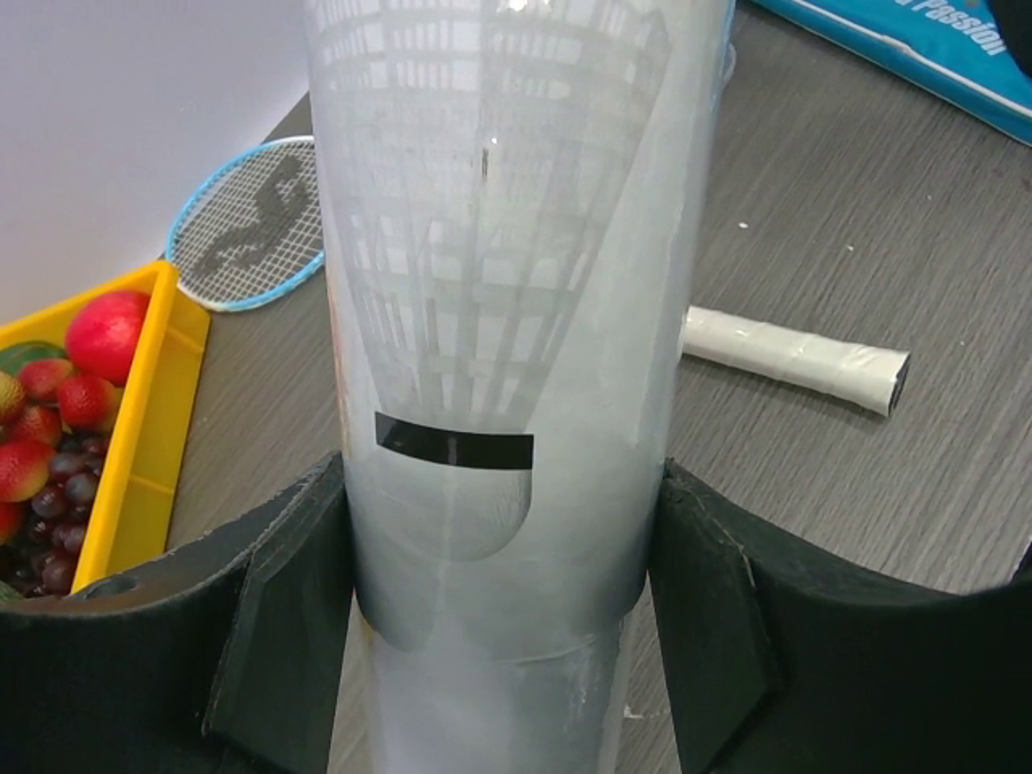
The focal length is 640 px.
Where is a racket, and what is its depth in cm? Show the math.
Pixel: (861, 374)
Edges: (788, 382), (799, 332)
Span in pixels = sqrt((799 - 788)^2 + (382 - 332)^2) = 51 px
Real span: about 2.5 cm
Depth = focal length * real span / span in pixels = 640 * 2.5 / 51 = 31.4 cm
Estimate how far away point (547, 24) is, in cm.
7.4
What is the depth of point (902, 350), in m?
0.31
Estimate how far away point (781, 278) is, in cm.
35.5
